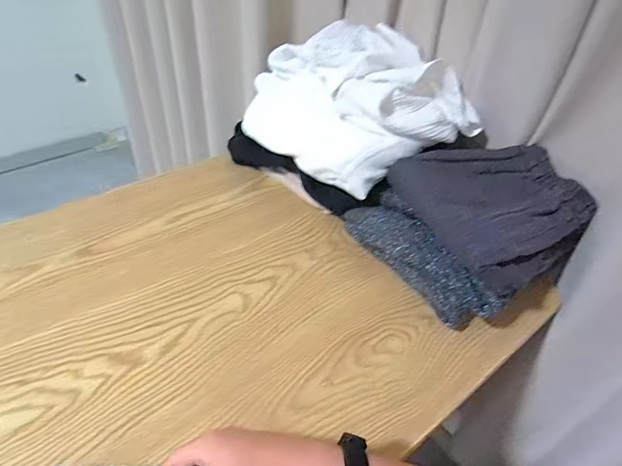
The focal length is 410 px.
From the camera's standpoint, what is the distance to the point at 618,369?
2.069 feet

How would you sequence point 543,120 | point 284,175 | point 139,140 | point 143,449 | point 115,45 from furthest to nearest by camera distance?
point 139,140 → point 115,45 → point 284,175 → point 543,120 → point 143,449

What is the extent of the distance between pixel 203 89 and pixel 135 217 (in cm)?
48.1

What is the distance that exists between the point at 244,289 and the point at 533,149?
0.455 metres

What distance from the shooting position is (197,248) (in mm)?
623

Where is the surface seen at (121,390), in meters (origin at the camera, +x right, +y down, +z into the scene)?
(-0.208, 0.173, 0.452)

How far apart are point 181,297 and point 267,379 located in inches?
6.60

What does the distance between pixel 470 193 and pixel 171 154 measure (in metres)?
1.009

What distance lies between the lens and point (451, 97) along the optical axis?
0.607m

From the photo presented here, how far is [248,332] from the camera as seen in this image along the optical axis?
518 millimetres

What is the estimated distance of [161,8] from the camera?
0.987m

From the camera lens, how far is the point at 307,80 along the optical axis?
2.241 feet

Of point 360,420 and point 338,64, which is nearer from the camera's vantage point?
point 360,420

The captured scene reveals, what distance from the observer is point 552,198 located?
1.819 ft

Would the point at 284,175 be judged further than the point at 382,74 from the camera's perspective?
Yes

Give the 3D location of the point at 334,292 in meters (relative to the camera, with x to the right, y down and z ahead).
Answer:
(0.034, 0.084, 0.582)

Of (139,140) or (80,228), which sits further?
(139,140)

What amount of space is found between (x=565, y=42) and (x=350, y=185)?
0.319 meters

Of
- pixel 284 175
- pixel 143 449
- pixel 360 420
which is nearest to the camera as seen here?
pixel 143 449

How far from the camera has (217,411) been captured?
1.443 ft

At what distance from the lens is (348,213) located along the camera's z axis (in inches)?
25.70

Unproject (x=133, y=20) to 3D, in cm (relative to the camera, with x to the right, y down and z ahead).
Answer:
(-48.4, -58.0, 112.7)

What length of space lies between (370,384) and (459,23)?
510 millimetres
